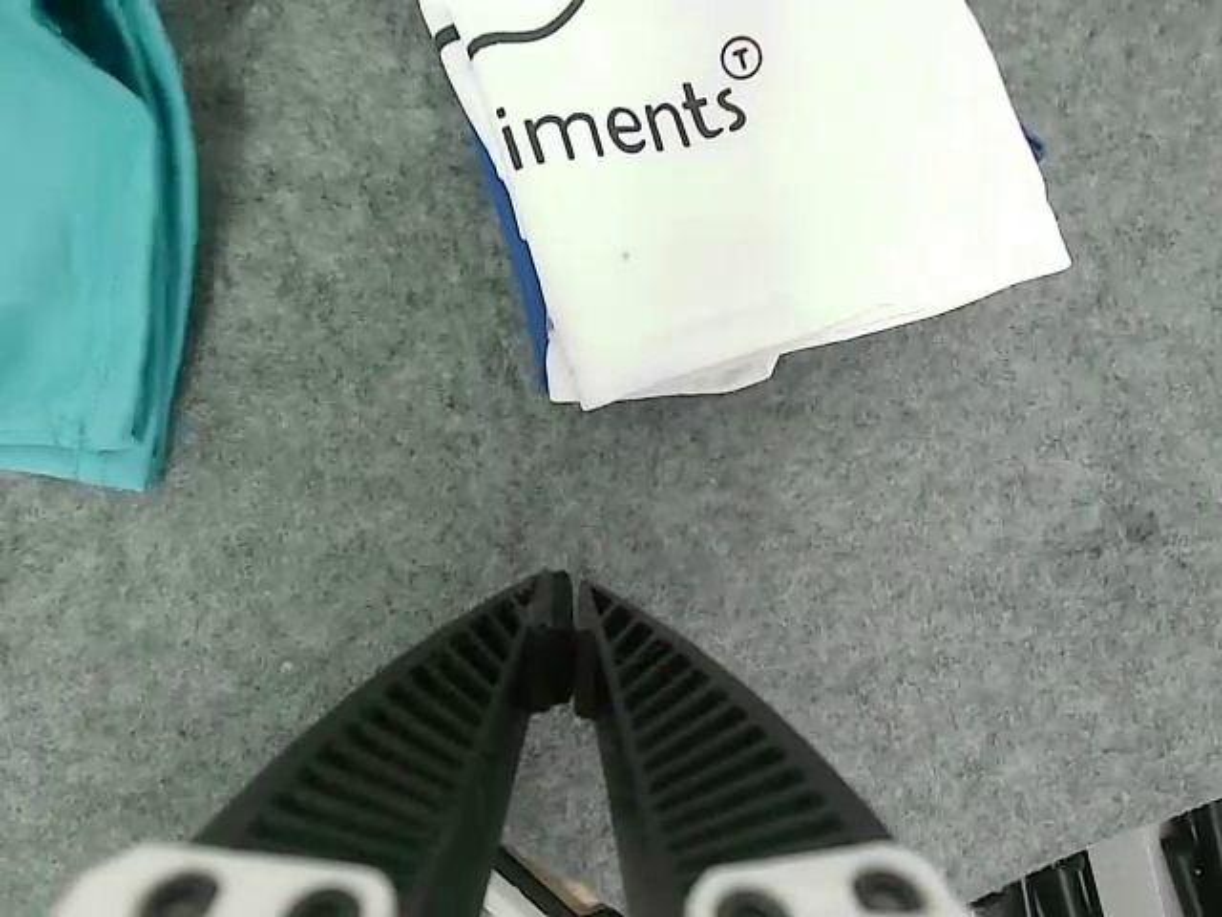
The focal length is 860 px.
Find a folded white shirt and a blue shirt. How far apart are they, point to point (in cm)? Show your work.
Folded white shirt: pixel (764, 191), depth ~ 24.3 cm
Blue shirt: pixel (512, 237), depth ~ 25.1 cm
Difference in the image plane ~ 7.3 cm
Depth difference = 25.1 - 24.3 = 0.8 cm
Total distance = sqrt(difference in the image plane**2 + depth difference**2) = sqrt(7.3**2 + 0.8**2) = 7.3 cm
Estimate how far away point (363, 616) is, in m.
0.251
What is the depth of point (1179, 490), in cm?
30.3
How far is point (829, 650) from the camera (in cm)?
28.1
